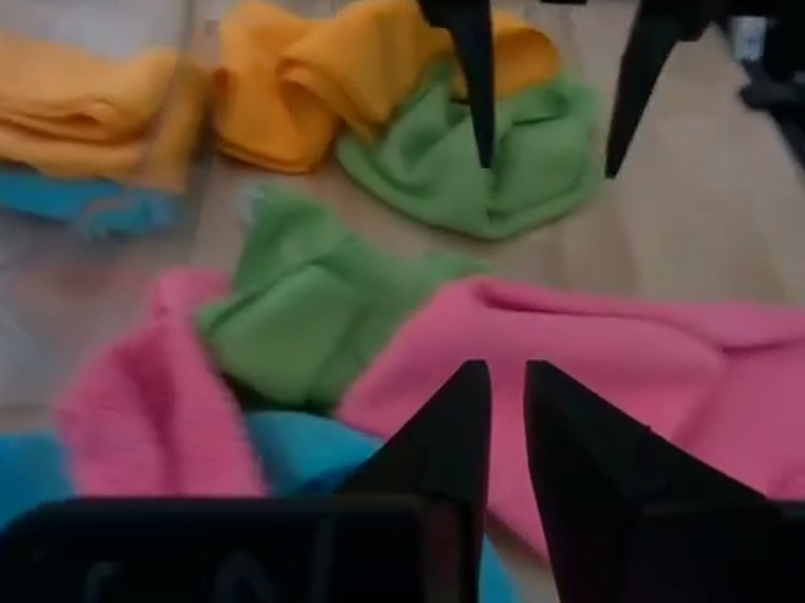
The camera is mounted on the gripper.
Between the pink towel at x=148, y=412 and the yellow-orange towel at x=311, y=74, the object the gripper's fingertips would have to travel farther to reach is the yellow-orange towel.
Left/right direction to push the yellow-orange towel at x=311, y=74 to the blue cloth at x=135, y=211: left.
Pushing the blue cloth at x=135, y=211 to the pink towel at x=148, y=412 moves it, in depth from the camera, closer
